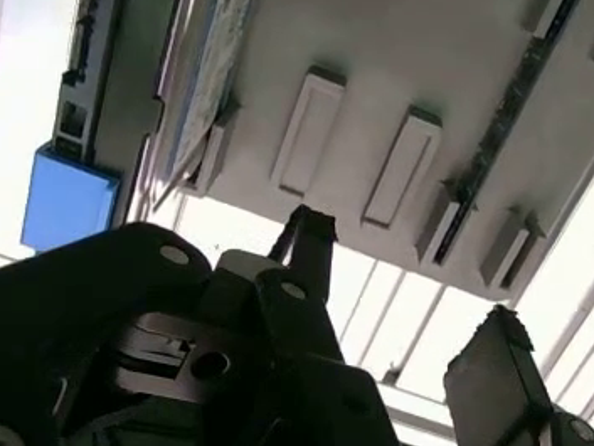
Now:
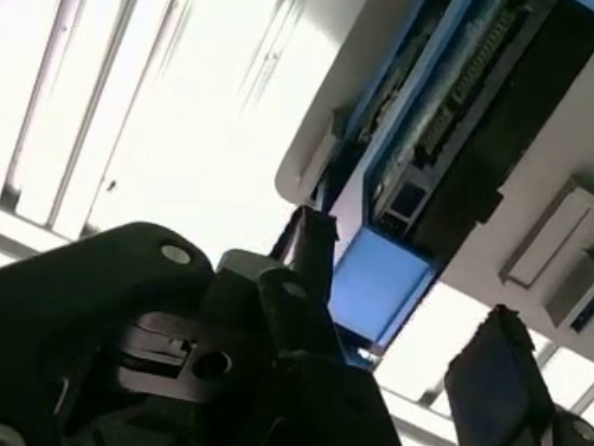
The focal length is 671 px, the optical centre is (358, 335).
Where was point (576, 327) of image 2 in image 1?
[438, 260]
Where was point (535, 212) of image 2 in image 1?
[381, 149]
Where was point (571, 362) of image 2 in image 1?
[457, 299]
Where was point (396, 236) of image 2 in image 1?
[75, 158]
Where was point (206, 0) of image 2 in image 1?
out of view
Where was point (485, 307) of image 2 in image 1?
[359, 254]
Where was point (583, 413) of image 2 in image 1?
hidden
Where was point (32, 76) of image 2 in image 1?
out of view
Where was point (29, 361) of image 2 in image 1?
on the gripper
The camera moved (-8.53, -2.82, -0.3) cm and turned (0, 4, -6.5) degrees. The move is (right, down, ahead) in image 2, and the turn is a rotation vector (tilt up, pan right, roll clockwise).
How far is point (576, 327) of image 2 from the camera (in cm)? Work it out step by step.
Match in image 1: (438, 260)
Lens distortion: small
Without the rotation = (438, 260) rotated by (0, -4, 6.5) degrees = (399, 267)
Parallax in x = 399 - 576 = -177 px
Pixels from centre = 399 - 358 = 41 px
Depth = (focal length * move right - pixels from centre * move ahead) / parallax = (671 * (-8.53) - 41 * (-0.3)) / (-177) = (-5723.63 - (-12.3)) / (-177) = -5711.33 / (-177) = 32.3 cm
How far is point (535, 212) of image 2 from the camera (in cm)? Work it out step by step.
Match in image 1: (381, 149)
Lens distortion: small
Without the rotation = (381, 149) rotated by (0, -4, 6.5) degrees = (355, 150)
Parallax in x = 355 - 535 = -180 px
Pixels from centre = 355 - 358 = -3 px
Depth = (focal length * move right - pixels from centre * move ahead) / parallax = (671 * (-8.53) - (-3) * (-0.3)) / (-180) = (-5723.63 - 0.9) / (-180) = -5724.53 / (-180) = 31.8 cm
